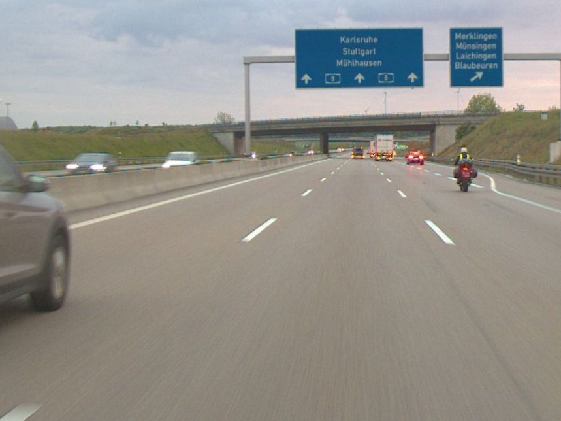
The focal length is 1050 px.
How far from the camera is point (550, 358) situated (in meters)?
7.79

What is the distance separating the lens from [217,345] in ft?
27.9

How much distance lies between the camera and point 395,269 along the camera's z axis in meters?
13.7

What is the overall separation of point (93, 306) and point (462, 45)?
2582 inches

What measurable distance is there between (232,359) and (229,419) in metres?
1.67

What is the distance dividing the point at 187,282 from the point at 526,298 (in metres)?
3.95

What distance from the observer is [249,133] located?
75.0m

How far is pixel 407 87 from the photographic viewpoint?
242 ft

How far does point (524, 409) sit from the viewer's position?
6.24 meters

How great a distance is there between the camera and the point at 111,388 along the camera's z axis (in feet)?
22.9

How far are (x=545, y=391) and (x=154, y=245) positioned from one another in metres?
10.9

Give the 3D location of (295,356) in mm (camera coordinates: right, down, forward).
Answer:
(119, 1035, 7958)

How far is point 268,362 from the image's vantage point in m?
7.75

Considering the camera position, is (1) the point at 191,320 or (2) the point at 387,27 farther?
(2) the point at 387,27

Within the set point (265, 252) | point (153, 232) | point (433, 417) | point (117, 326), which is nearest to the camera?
point (433, 417)

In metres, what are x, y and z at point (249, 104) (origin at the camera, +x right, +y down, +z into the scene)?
(-2.20, -7.14, 74.99)

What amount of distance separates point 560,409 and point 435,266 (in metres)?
7.75

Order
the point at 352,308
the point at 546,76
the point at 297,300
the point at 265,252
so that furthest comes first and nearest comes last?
the point at 546,76, the point at 265,252, the point at 297,300, the point at 352,308

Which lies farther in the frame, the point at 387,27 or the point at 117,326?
the point at 387,27

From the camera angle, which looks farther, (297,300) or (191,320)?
(297,300)

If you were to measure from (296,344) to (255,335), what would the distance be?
2.08 feet

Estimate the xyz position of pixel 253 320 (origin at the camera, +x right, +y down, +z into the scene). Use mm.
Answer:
(-242, 943, 9666)

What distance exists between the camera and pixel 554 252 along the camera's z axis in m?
16.2
